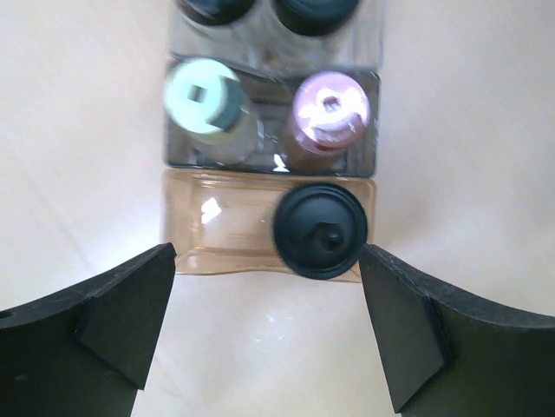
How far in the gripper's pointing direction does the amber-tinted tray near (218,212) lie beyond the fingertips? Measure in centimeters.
about 12.2 centimeters

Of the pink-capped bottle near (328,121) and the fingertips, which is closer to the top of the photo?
the pink-capped bottle near (328,121)

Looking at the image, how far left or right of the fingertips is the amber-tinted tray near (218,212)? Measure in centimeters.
left by 5.1 centimeters

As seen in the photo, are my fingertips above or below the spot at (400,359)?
above

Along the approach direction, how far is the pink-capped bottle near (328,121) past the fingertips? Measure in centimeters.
about 9.6 centimeters

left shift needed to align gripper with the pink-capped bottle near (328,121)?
no

